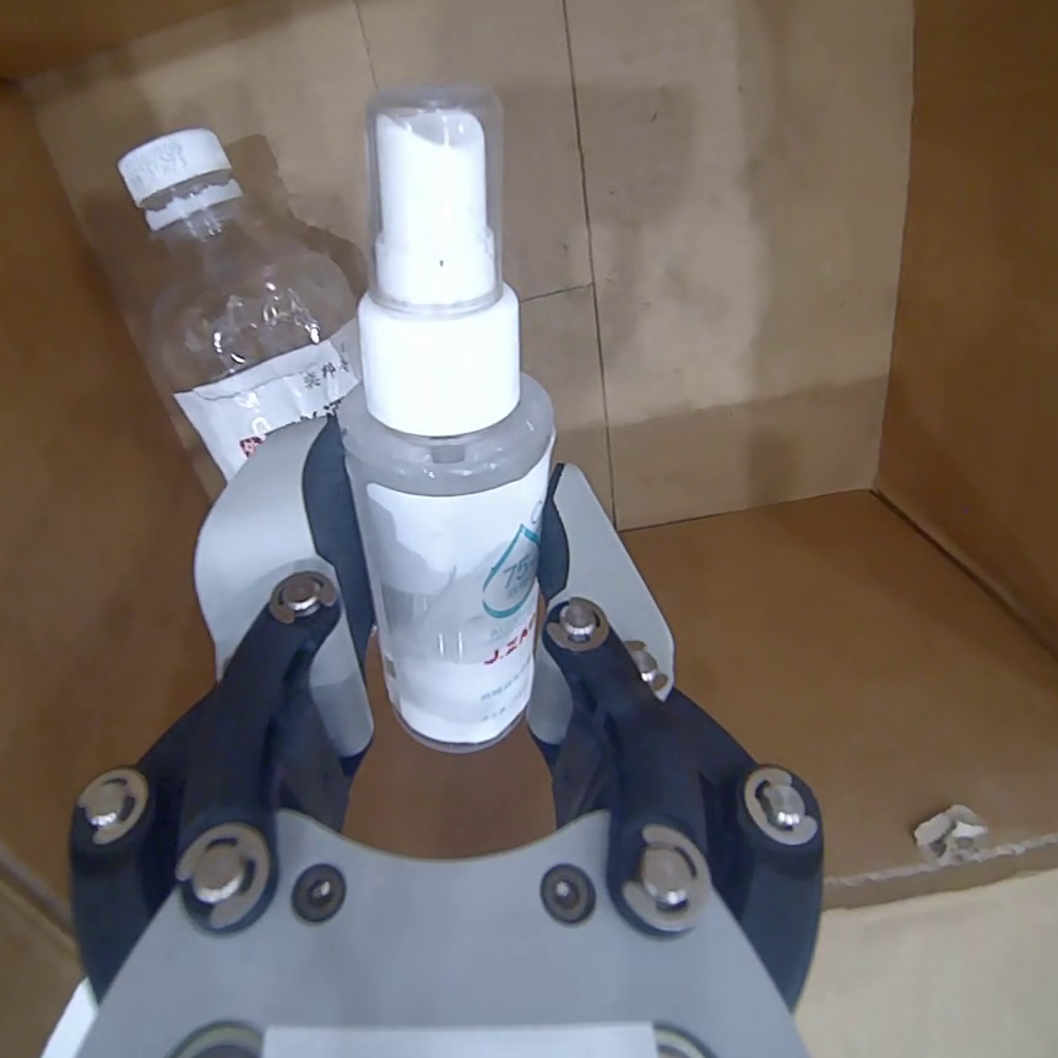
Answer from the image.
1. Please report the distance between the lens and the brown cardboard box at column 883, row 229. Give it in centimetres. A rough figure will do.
20
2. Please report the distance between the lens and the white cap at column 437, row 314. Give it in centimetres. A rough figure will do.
9
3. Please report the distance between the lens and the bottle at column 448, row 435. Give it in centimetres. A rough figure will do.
10
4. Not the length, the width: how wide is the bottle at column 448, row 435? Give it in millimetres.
39
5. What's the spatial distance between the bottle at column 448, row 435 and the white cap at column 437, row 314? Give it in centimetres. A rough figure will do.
2
